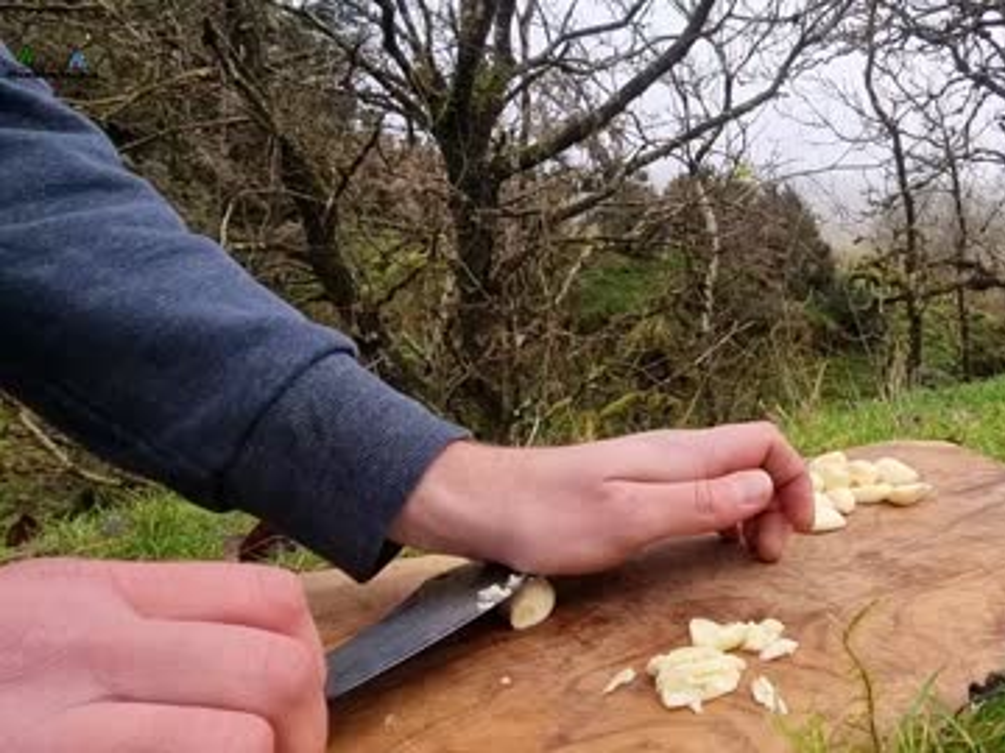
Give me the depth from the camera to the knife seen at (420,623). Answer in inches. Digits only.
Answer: 22.2
